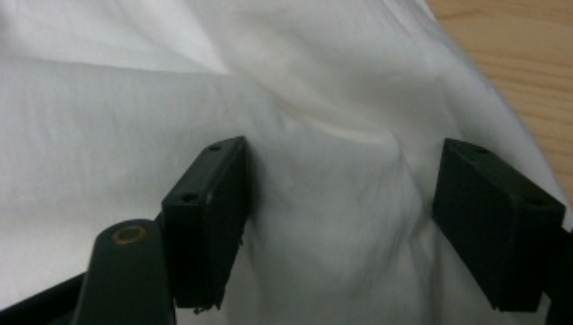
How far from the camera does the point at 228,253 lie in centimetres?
8.2

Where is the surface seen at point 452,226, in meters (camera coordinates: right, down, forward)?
(0.040, 0.015, 0.085)

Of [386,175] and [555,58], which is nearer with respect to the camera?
[386,175]

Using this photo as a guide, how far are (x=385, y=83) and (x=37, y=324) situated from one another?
0.318 feet

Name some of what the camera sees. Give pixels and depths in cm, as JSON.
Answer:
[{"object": "skirt", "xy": [120, 137], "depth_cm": 11.3}]

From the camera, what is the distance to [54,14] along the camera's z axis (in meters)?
0.15

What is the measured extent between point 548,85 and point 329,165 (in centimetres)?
9.0

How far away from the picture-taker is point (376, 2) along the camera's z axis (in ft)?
0.40

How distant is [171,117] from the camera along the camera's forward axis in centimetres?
11.4

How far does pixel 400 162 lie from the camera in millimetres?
98

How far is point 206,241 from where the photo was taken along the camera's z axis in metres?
0.07

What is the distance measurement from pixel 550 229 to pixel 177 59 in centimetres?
11.8

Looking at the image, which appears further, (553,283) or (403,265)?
(403,265)

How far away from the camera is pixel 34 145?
113mm

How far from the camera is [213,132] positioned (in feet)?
0.36

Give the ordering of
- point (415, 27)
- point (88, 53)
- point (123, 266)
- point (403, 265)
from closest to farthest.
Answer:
point (123, 266), point (403, 265), point (415, 27), point (88, 53)

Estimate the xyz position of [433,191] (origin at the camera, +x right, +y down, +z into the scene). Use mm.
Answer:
(39, 8, 96)

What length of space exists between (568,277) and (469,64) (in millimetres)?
65
